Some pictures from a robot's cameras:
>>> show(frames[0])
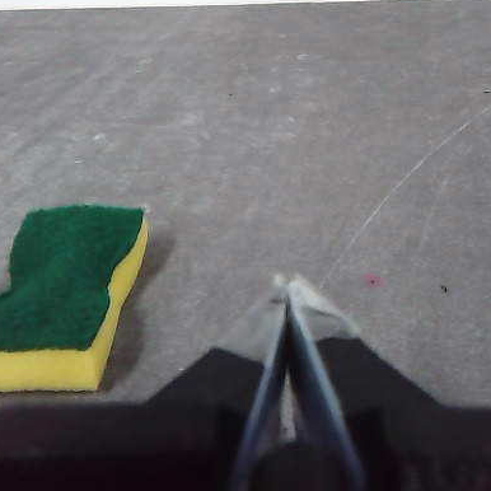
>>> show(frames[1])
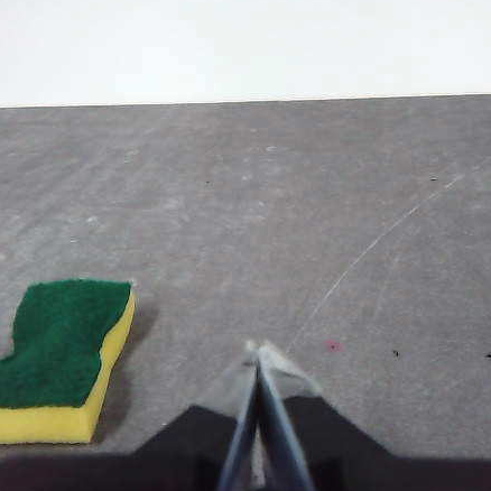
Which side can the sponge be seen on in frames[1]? left
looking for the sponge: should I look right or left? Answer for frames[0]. left
